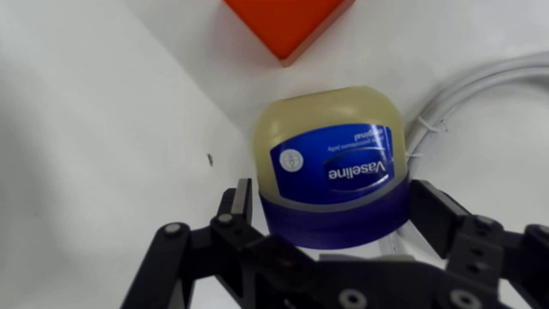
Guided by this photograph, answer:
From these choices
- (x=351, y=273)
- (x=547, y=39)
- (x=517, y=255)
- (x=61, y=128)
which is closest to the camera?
(x=351, y=273)

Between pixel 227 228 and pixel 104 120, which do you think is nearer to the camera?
pixel 227 228

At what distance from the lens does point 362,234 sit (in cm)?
13.2

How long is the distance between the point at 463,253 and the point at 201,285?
0.521 ft

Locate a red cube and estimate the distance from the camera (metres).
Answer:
(288, 26), 0.106 metres

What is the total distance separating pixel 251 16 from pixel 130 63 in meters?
0.09

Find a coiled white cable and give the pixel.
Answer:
(484, 79)

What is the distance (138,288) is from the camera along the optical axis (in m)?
0.08

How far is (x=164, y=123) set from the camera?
0.17 m

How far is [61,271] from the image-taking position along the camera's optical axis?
20.1 cm

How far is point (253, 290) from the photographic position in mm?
92

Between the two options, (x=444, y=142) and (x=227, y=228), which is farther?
(x=444, y=142)

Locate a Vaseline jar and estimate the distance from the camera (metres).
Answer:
(330, 111), 0.126 metres

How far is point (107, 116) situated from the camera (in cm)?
17.2

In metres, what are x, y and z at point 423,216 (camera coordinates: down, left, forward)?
(0.029, -0.072, 0.138)

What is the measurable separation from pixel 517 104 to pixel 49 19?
0.25m

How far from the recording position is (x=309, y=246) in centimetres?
13.8

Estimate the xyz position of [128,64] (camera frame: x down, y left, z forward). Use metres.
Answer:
(-0.050, 0.079, 0.164)

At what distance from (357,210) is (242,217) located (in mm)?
50

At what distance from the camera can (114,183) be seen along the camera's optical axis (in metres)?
0.18
